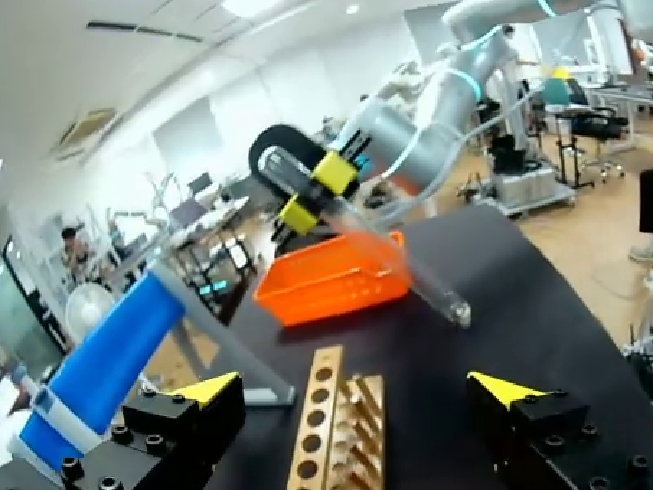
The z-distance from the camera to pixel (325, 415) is 28.6 centimeters.
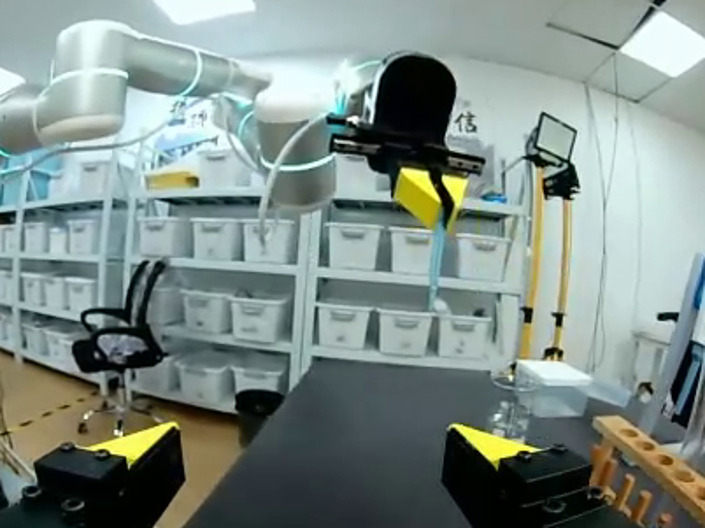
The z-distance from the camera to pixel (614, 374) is 220.6 centimeters.
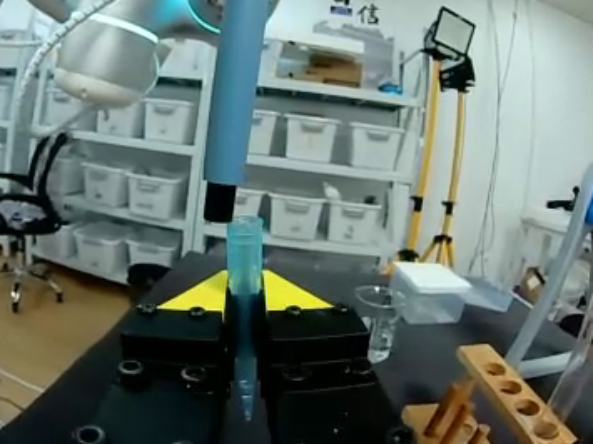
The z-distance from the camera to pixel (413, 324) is 52.3 centimeters.
